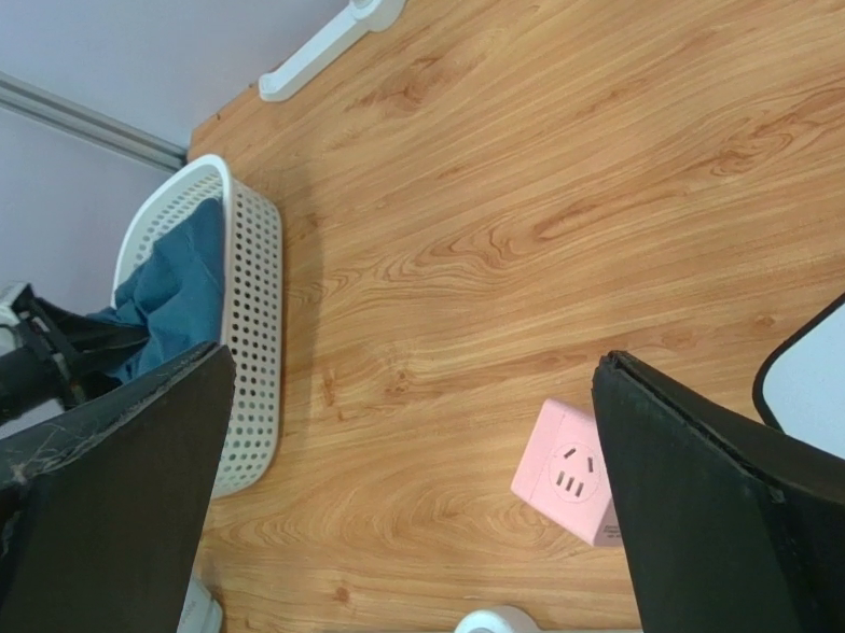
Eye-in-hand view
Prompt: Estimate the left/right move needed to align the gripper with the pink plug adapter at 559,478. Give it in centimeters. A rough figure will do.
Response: right 8 centimeters

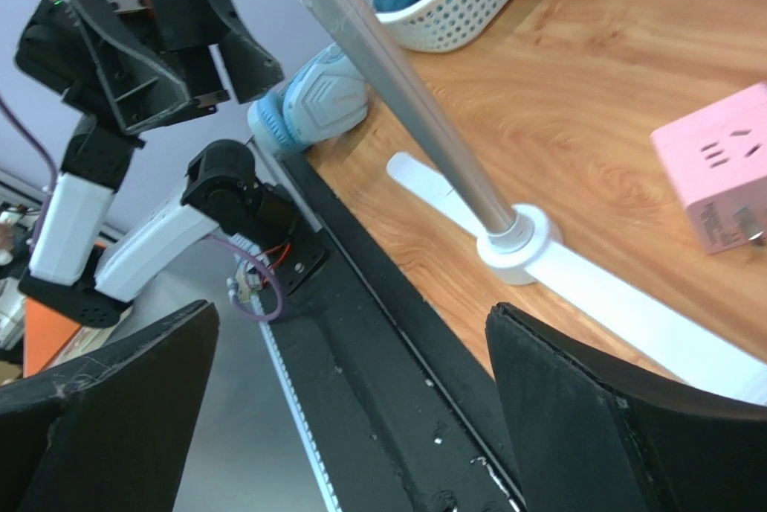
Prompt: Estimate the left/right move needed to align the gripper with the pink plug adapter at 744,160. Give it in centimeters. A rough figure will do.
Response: right 20 centimeters

